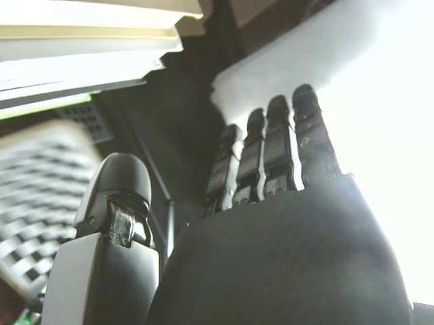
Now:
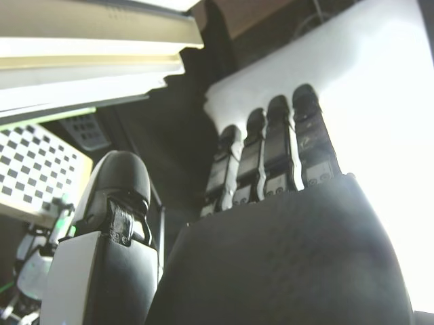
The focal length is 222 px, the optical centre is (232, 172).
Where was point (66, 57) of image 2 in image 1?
[40, 28]
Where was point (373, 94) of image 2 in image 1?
[393, 77]
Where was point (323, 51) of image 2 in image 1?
[338, 31]
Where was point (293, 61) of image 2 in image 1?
[305, 43]
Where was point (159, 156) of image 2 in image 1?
[166, 149]
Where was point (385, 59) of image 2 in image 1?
[407, 37]
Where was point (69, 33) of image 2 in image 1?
out of view
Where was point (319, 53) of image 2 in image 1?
[333, 33]
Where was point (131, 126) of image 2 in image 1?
[137, 119]
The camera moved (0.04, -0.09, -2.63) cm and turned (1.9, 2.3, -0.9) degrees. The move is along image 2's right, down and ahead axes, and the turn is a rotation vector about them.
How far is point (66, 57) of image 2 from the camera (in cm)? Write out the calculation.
Match in image 1: (40, 28)
Lens distortion: too large to triangulate
Estimated depth ~ 13.6 cm
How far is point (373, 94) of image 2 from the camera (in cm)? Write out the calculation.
Match in image 1: (393, 77)
Lens distortion: small
With the camera's turn undone = (393, 77) rotated by (-1.9, -2.3, 0.9) degrees = (379, 90)
Disparity in x = 379 - 373 = 6 px, too small to triangulate
Estimated depth ~ 52.4 cm
